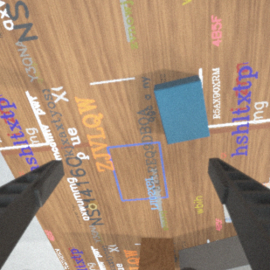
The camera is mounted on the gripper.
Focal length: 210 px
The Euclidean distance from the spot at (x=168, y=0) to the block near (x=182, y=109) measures 0.08 m.
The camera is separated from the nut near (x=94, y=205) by 0.25 m.
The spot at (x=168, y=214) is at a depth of 0.26 m.
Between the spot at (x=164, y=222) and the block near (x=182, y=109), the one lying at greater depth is the spot at (x=164, y=222).
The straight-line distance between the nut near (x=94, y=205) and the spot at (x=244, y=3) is 0.25 m.
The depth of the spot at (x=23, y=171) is 0.25 m.
